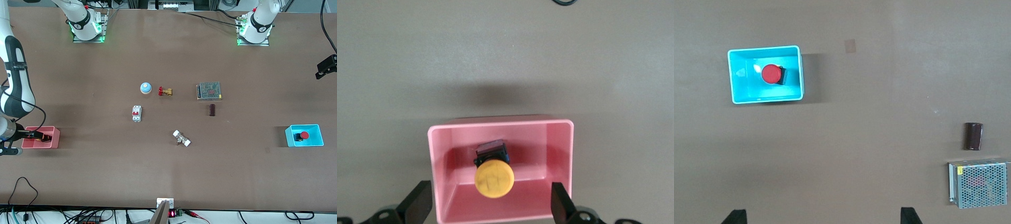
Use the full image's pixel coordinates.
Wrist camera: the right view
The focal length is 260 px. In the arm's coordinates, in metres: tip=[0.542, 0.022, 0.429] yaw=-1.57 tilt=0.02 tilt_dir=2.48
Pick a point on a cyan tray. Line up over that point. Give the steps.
Cyan tray: pixel (734, 77)
Where the gripper would land: (840, 123)
Error right in the image ≈ -0.213 m
Error up in the image ≈ 0.105 m
Image right, in the arm's axes = (cos(yaw), sin(yaw)) = (cos(-1.57), sin(-1.57)) = (0.001, -1.000)
Image up, in the arm's axes = (-sin(yaw), cos(yaw)) = (1.000, 0.001)
Move = error right × image right + error up × image up = -0.213 × (0.001, -1.000) + 0.105 × (1.000, 0.001) = (0.105, 0.213) m
Goal = tip + move = (0.542, 0.022) + (0.105, 0.213) = (0.647, 0.235) m
Length of the move = √(0.105² + 0.213²) = 0.237 m
Lined up before the move (within 0.02 m)? 0.237 ≥ 0.02, so no
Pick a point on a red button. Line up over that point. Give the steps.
Red button: pixel (772, 73)
Where the gripper would land: (840, 123)
Error right in the image ≈ -0.131 m
Error up in the image ≈ 0.111 m
Image right, in the arm's axes = (cos(yaw), sin(yaw)) = (cos(-1.57), sin(-1.57)) = (0.001, -1.000)
Image up, in the arm's axes = (-sin(yaw), cos(yaw)) = (1.000, 0.001)
Move = error right × image right + error up × image up = -0.131 × (0.001, -1.000) + 0.111 × (1.000, 0.001) = (0.111, 0.131) m
Goal = tip + move = (0.542, 0.022) + (0.111, 0.131) = (0.653, 0.153) m
Length of the move = √(0.111² + 0.131²) = 0.172 m
Lined up before the move (within 0.02 m)? 0.172 ≥ 0.02, so no
